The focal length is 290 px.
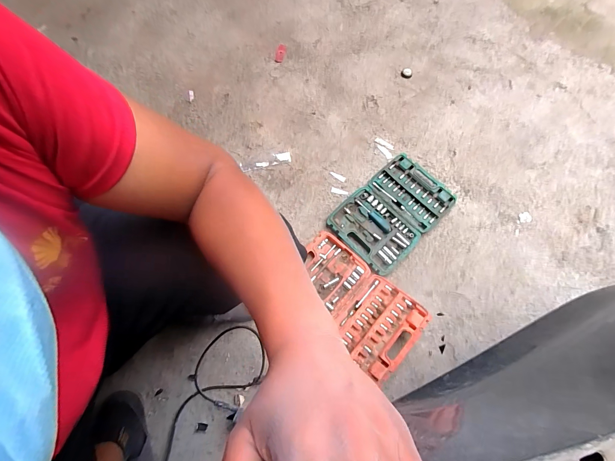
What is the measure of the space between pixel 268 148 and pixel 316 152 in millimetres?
168

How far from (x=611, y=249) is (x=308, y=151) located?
3.475 feet

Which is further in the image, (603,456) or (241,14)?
(241,14)

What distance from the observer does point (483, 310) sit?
865mm

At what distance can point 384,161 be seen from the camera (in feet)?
3.38

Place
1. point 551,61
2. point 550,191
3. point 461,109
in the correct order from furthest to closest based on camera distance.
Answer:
1. point 551,61
2. point 461,109
3. point 550,191

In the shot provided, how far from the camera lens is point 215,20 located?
4.045 feet

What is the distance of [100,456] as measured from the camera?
520mm

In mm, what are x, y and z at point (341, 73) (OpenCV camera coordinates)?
(136, -619, 1150)

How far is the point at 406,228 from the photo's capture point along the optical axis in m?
0.91

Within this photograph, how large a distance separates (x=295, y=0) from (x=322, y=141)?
755 millimetres

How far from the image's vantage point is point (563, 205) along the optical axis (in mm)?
1013

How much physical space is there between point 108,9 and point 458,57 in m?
1.47

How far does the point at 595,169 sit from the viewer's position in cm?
107.7

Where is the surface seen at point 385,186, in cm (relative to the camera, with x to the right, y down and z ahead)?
(25.8, -14.7, 96.9)

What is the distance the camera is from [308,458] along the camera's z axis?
149mm

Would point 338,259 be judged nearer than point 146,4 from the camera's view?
Yes

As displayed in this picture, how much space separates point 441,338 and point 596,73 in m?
1.40

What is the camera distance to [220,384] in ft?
2.49

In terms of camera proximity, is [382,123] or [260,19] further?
[260,19]

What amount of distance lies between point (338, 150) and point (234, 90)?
0.46 metres

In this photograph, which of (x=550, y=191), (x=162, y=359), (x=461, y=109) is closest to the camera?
(x=162, y=359)

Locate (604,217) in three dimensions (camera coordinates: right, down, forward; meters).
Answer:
(1.018, -0.045, 1.001)
